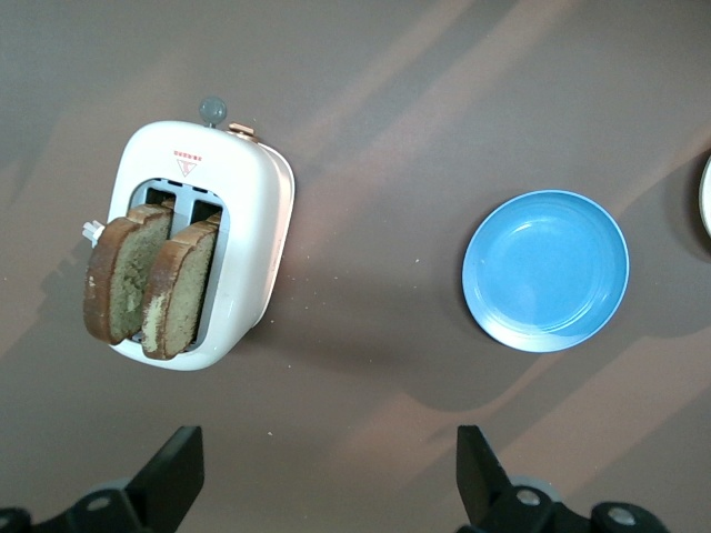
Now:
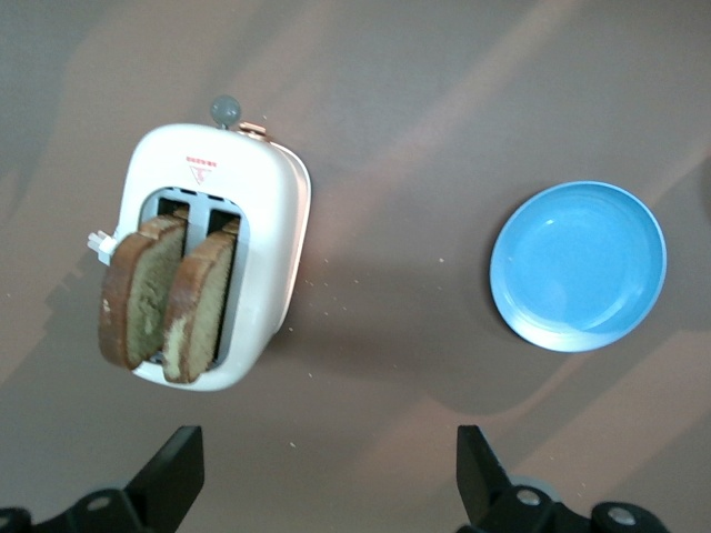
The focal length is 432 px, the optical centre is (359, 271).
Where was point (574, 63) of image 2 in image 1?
[546, 80]
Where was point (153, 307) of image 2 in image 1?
[137, 287]
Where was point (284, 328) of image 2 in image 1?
[266, 319]
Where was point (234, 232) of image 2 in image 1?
[217, 223]
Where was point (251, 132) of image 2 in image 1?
[240, 132]
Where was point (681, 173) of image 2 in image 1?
[645, 186]
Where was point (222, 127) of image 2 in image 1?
[209, 125]
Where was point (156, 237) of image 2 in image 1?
[141, 222]
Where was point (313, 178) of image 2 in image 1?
[298, 178]
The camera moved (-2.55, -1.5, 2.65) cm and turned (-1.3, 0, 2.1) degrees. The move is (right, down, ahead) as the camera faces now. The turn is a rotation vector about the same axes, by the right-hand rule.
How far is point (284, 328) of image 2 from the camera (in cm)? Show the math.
Same point in image 1: (266, 319)
Lens distortion: small
With the camera's turn undone = (266, 319) rotated by (1.3, 0, -2.1) degrees = (268, 312)
Disparity in x = 268 - 284 = -16 px
Pixels from centre = 268 - 359 = -91 px
Depth = (focal length · move right - pixels from centre · move ahead) / disparity = (432 · (-2.55) - (-91) · 2.65) / (-16) = (-1101.6 - (-241.15)) / (-16) = -860.45 / (-16) = 53.8 cm
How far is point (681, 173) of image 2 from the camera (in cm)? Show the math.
Same point in image 1: (645, 186)
Lens distortion: small
With the camera's turn undone = (645, 186) rotated by (1.3, 0, -2.1) degrees = (643, 165)
Disparity in x = 643 - 681 = -38 px
Pixels from centre = 643 - 359 = 284 px
Depth = (focal length · move right - pixels from centre · move ahead) / disparity = (432 · (-2.55) - 284 · 2.65) / (-38) = (-1101.6 - 752.6) / (-38) = -1854.2 / (-38) = 48.8 cm
